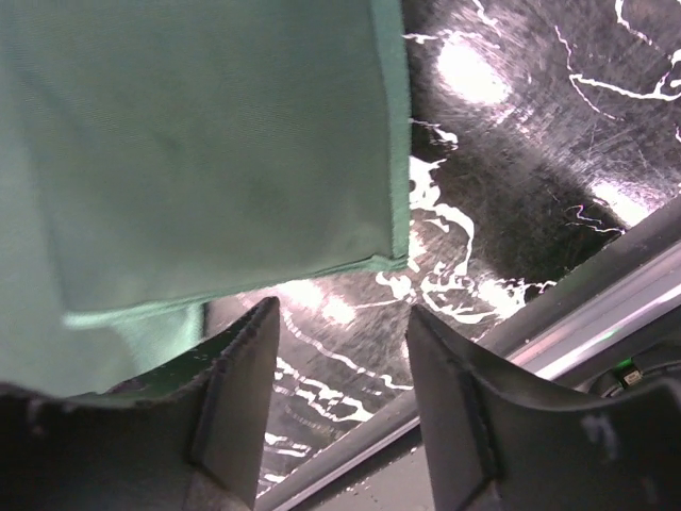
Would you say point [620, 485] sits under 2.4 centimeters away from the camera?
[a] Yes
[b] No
b
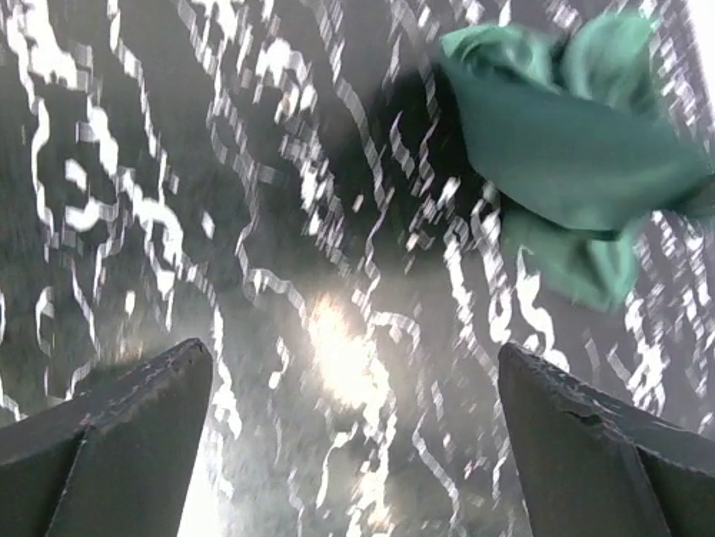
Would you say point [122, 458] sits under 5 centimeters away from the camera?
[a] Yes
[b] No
b
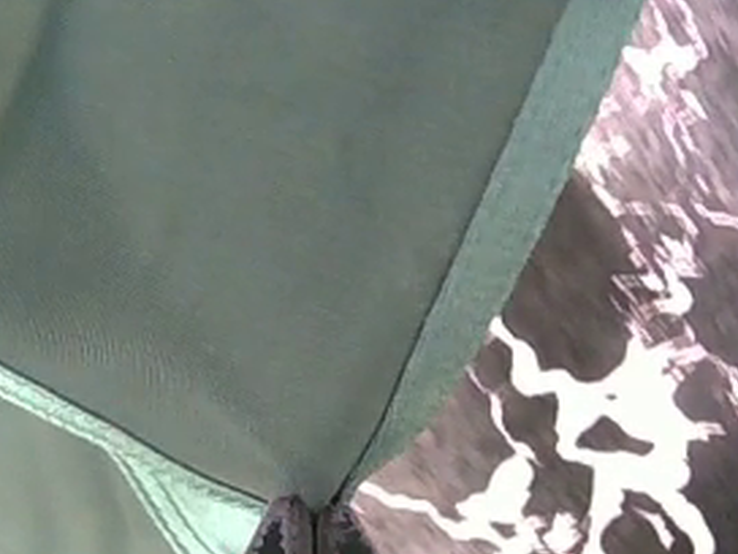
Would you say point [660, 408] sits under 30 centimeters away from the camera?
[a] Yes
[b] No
a
